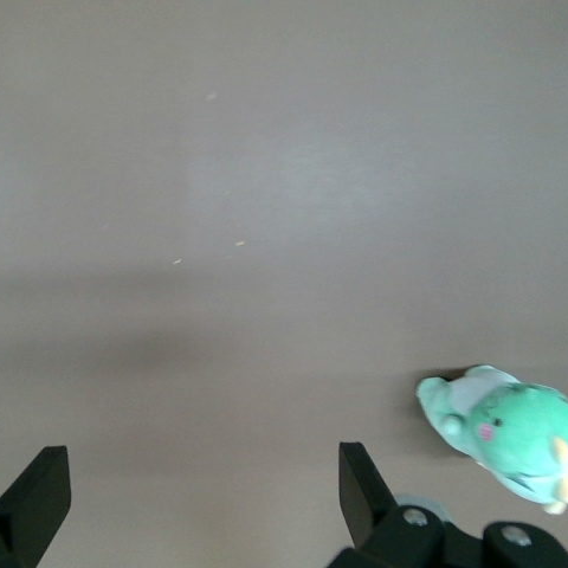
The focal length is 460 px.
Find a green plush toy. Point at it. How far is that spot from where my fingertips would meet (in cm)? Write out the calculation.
Where the fingertips would meet: pixel (204, 452), depth: about 16.4 cm
Green plush toy: pixel (520, 428), depth: about 42.5 cm
Forward = object depth - fingertip depth = 42.5 - 16.4 = 26.1 cm
Right of the fingertips: about 27.8 cm
Down from the fingertips: about 7.4 cm
Total distance = sqrt(forward^2 + right^2 + down^2) = sqrt(26.1^2 + 27.8^2 + 7.4^2) = 38.8 cm
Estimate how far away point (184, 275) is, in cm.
57.3
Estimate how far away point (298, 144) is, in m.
0.549
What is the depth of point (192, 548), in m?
0.627
